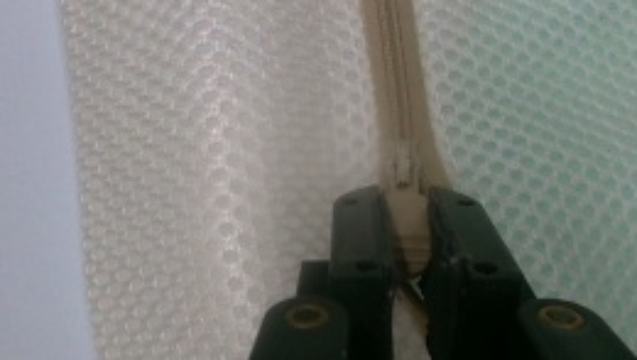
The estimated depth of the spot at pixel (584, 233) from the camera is 12.8 centimeters.
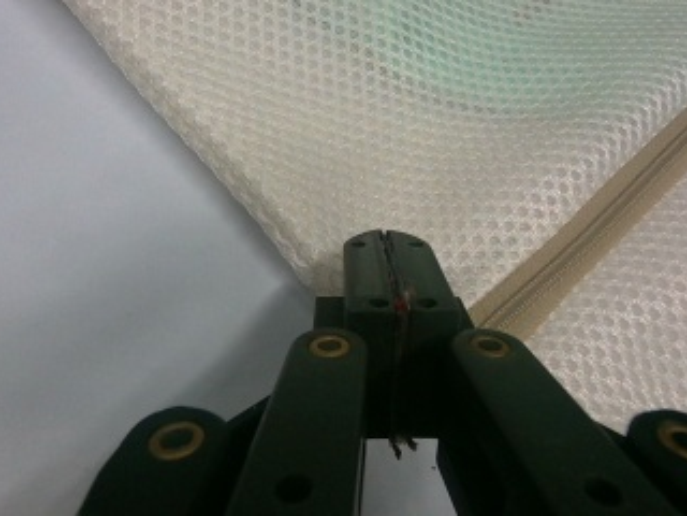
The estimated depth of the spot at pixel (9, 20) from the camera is 13.1 centimeters.
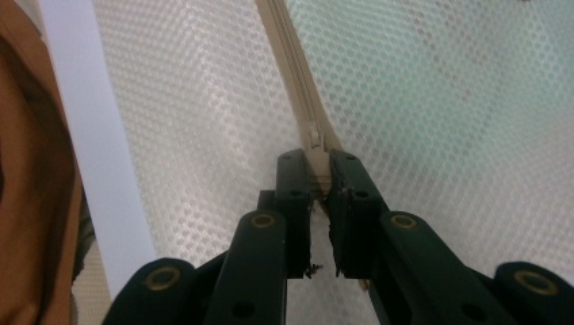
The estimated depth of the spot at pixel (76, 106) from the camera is 14.1 centimeters.
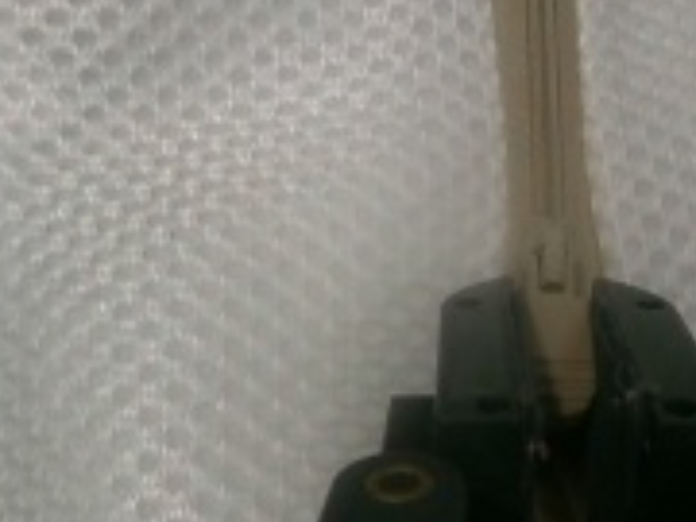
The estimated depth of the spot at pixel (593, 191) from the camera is 11.2 centimeters.
